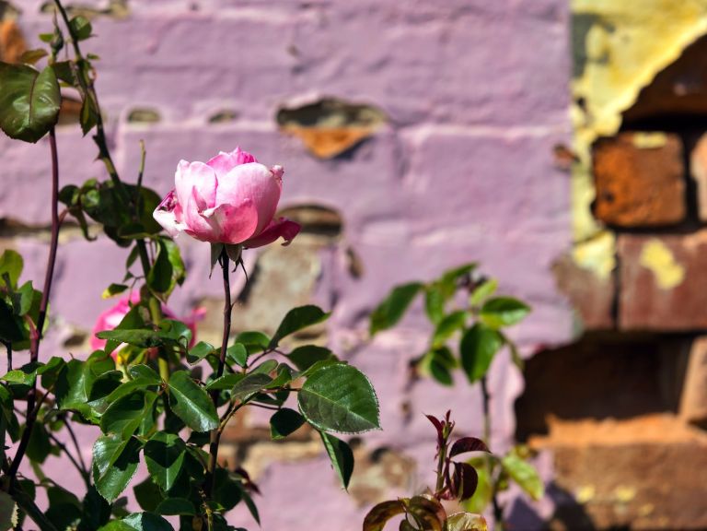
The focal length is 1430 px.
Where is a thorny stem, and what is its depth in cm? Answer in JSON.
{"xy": [43, 310], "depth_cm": 93.7}
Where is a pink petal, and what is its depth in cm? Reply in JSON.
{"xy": [252, 190], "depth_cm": 83.6}
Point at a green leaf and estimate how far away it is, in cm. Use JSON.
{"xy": [339, 400], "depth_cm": 81.5}
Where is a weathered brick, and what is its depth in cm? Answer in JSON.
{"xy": [640, 180], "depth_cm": 155.8}
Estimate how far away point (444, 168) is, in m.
1.550
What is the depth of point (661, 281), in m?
1.557
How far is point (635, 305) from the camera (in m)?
1.556
